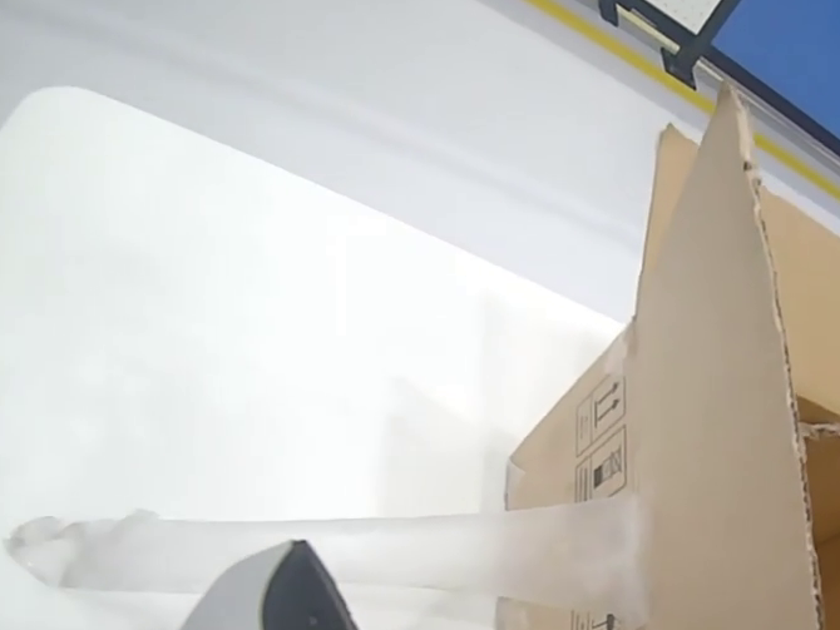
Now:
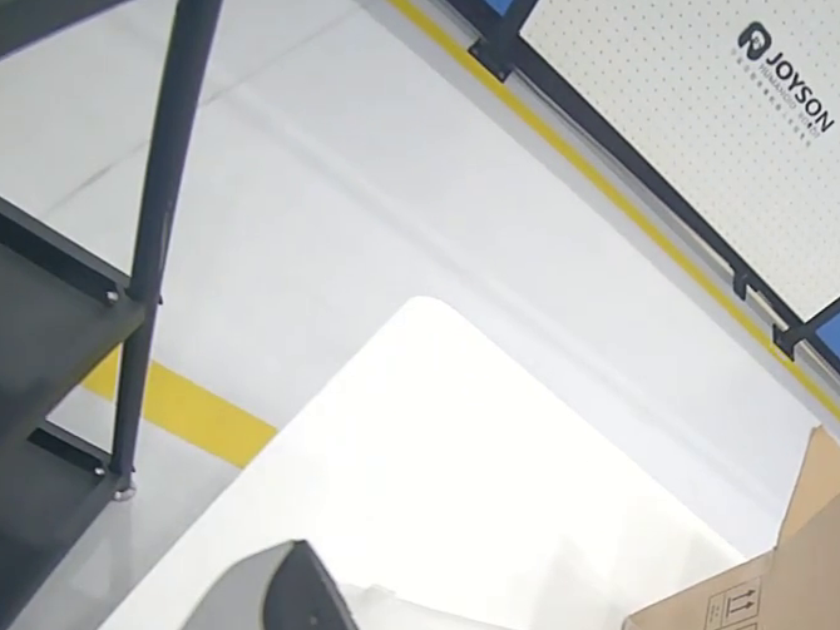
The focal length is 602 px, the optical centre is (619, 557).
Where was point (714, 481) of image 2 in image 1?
[631, 261]
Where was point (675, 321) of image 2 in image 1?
[538, 74]
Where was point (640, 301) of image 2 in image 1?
[487, 59]
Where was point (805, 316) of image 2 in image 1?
[695, 26]
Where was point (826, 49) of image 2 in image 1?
out of view
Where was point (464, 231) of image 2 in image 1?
[235, 28]
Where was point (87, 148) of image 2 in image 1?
out of view
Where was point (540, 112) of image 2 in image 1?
out of view
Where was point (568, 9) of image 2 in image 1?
out of view
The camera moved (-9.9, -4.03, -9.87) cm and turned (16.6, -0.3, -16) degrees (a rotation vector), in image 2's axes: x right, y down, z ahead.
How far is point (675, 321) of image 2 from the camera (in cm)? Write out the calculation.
Same point in image 1: (538, 74)
Lens distortion: too large to triangulate
Depth by eye ≈ 202.6 cm
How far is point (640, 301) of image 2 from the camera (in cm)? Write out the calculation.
Same point in image 1: (487, 59)
Lens distortion: too large to triangulate
Depth by eye ≈ 192.6 cm
